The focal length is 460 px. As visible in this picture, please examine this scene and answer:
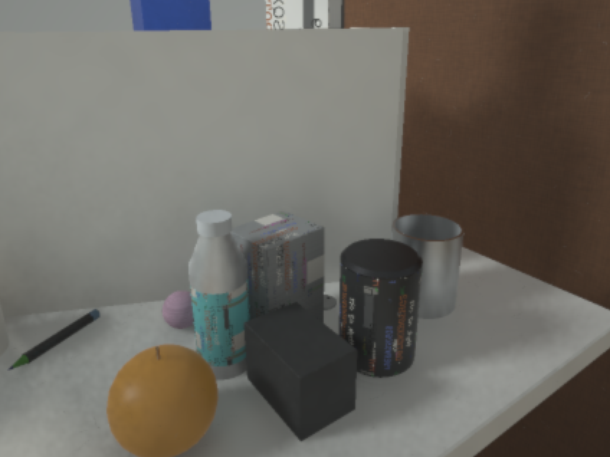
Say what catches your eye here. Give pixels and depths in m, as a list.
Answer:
- bottle (219,295): 0.402 m
- box (301,368): 0.360 m
- pen (56,339): 0.481 m

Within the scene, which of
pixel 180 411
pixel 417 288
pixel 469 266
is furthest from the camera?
pixel 469 266

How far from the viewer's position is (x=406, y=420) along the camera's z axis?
395 mm

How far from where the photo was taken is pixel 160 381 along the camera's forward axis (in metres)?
0.335

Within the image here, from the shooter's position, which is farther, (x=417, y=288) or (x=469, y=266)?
(x=469, y=266)

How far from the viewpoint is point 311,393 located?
14.31 inches

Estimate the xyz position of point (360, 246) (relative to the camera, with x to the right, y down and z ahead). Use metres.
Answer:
(0.052, 0.017, 0.440)

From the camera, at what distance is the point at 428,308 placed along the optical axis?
517 mm

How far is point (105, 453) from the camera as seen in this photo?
1.206 feet

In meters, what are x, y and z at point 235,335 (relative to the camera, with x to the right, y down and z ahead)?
(-0.062, 0.095, 0.425)

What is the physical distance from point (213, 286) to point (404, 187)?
0.669 meters

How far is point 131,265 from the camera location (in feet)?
1.755

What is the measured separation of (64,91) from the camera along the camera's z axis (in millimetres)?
448

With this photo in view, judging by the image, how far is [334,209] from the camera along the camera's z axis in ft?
1.821

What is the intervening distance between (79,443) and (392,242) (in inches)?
12.22

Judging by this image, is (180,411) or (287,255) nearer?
(180,411)

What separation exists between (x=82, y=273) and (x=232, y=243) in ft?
0.748

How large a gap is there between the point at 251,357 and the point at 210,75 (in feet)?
0.919
